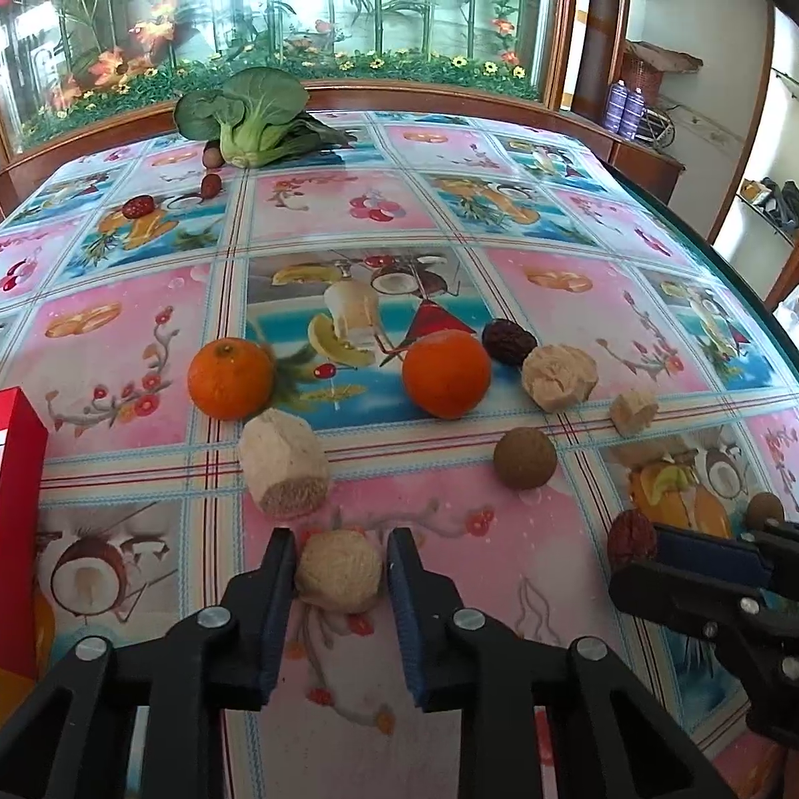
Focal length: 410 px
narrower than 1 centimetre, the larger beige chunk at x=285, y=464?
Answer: no
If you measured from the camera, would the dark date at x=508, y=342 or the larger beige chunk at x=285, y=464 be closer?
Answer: That's the larger beige chunk.
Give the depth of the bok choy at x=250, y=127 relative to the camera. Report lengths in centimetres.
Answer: 27.9 centimetres.
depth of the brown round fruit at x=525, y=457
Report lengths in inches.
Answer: The camera is 5.0 inches from the brown round fruit at x=525, y=457.
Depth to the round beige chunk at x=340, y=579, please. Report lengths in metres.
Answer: Estimated at 0.108 metres.
